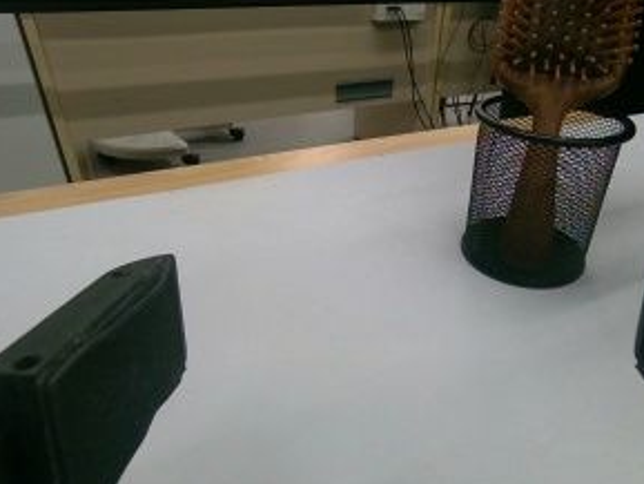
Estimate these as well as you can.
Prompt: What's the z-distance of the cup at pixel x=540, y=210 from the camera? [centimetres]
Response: 26.7cm.

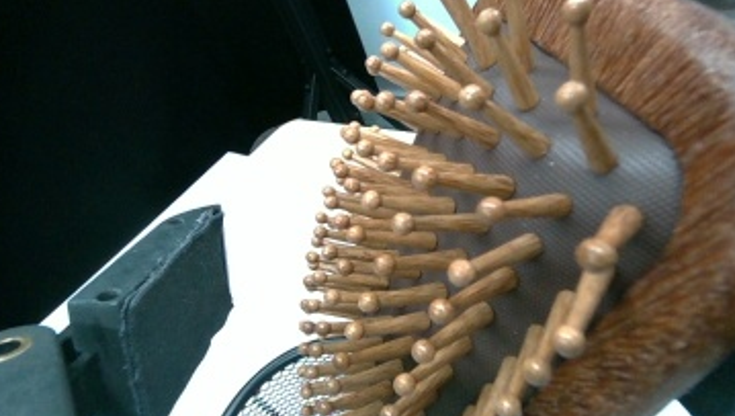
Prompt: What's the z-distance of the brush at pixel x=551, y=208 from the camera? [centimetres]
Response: 4.9cm.

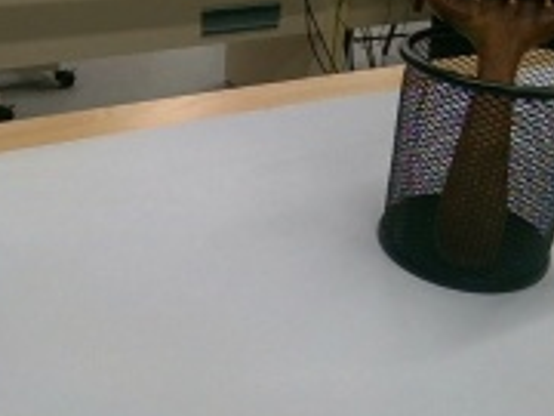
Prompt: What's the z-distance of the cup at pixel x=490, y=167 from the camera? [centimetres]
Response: 28.2cm.

